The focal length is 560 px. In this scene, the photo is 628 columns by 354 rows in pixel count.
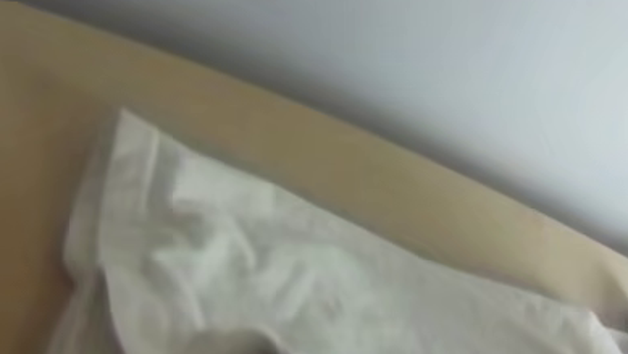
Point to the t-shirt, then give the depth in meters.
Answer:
(393, 298), 0.310 meters

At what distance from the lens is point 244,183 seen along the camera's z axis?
28.6 cm

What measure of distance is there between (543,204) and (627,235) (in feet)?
0.651

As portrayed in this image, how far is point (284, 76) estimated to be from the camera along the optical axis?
0.508m

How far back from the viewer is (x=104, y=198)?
0.248 meters

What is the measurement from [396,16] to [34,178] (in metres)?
0.324

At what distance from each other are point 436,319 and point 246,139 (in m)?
0.160

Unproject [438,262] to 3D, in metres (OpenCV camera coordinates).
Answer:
(0.087, 0.058, 0.377)

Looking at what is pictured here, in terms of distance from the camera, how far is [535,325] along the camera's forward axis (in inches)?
14.22

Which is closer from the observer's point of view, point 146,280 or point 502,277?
point 146,280

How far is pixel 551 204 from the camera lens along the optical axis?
0.686m

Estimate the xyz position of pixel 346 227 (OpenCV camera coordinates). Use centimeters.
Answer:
(1.9, 2.8, 31.8)

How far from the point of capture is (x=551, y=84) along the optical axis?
20.52 inches

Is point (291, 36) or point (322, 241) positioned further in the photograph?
point (291, 36)

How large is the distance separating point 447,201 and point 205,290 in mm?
249

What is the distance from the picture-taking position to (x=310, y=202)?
342 mm

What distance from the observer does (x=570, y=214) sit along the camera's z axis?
709 mm

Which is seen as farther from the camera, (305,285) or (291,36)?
(291,36)
